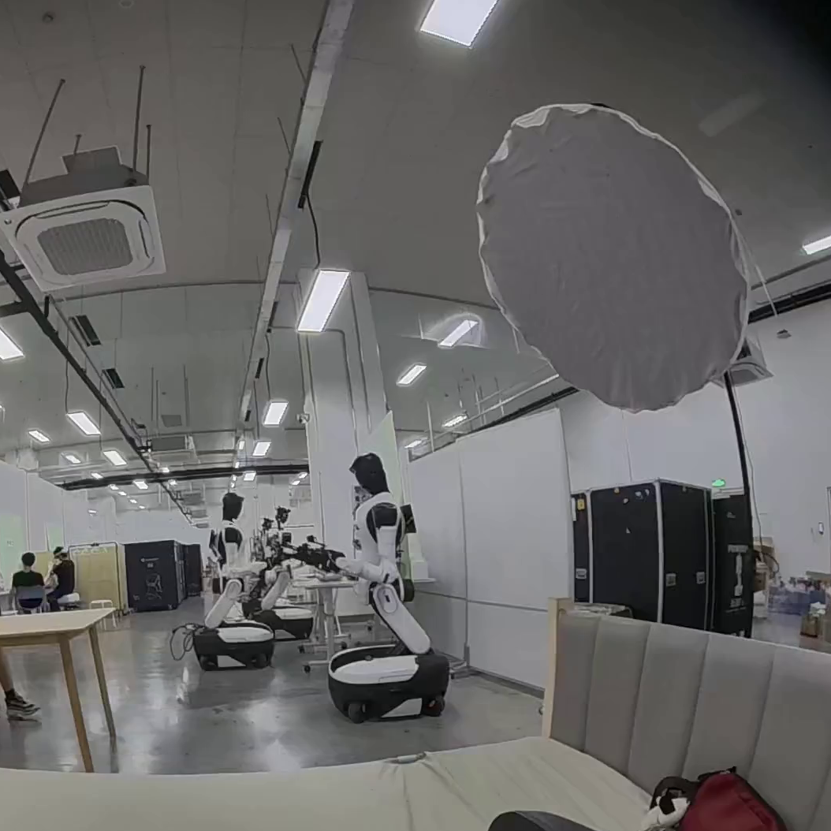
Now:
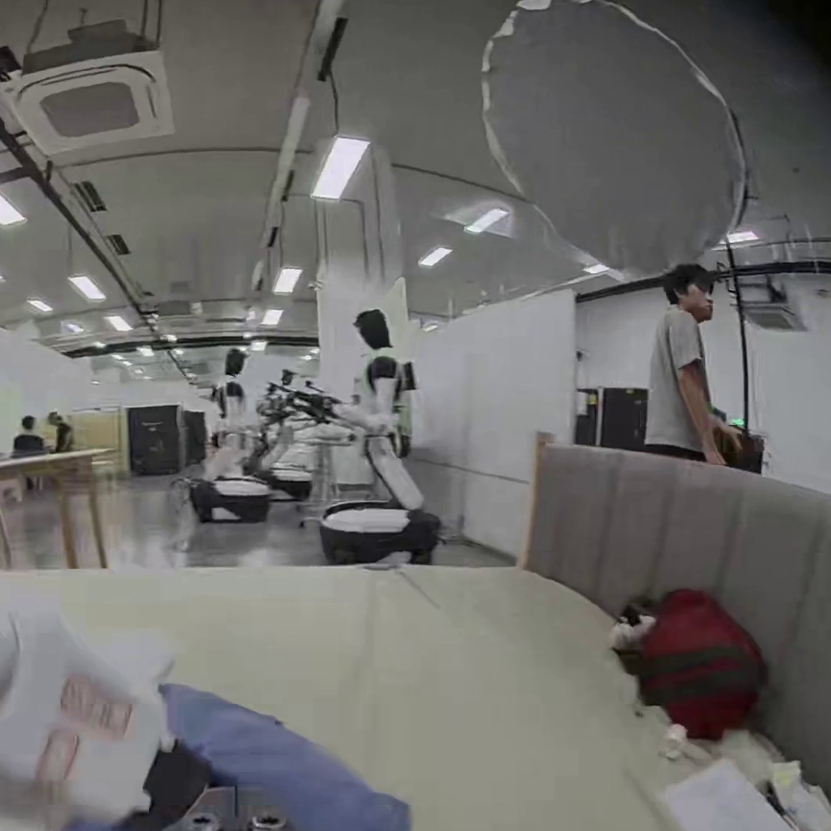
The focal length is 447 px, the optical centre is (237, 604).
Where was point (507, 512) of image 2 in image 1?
[513, 641]
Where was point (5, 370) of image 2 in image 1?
[5, 504]
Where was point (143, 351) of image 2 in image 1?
[138, 483]
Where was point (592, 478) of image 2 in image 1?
[619, 654]
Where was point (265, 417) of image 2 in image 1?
[264, 562]
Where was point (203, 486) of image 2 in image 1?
[206, 633]
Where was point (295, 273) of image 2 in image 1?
[282, 405]
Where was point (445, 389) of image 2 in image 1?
[440, 518]
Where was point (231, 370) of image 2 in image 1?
[228, 514]
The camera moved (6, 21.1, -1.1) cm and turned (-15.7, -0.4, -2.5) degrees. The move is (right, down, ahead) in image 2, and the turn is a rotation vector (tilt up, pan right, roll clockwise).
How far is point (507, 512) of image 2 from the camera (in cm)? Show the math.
In image 1: (513, 641)
Lens distortion: too large to triangulate
Depth by eye ≈ 258.9 cm
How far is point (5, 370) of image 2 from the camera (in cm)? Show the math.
In image 1: (5, 504)
Lens distortion: too large to triangulate
Depth by eye ≈ 622.6 cm
